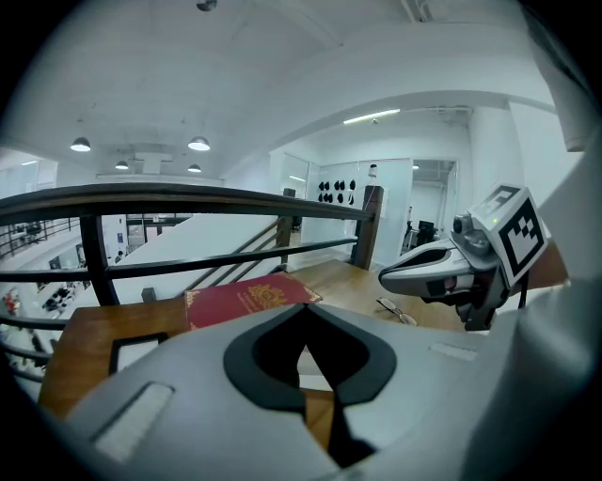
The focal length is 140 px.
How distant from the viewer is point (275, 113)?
205.2cm

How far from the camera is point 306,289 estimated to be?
34.3 cm

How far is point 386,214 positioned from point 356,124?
2281 mm

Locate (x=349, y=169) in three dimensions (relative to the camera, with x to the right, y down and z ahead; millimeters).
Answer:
(1195, -1773, 3368)

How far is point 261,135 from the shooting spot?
8.036ft

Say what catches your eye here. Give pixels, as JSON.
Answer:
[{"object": "case", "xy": [316, 380]}]

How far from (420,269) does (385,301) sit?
0.32 meters

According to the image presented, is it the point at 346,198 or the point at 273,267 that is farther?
the point at 346,198

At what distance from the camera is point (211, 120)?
2553mm

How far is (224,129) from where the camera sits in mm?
3006

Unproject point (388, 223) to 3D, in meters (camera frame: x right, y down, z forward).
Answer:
(1.861, -0.325, 2.839)

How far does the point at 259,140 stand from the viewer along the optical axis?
2.53 meters

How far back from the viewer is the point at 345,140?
3.17 meters

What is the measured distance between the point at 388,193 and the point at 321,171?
2.07 meters

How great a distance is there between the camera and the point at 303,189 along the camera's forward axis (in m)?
3.92

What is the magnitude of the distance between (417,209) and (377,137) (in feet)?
8.91

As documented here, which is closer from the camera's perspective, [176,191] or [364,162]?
[176,191]

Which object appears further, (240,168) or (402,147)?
(240,168)
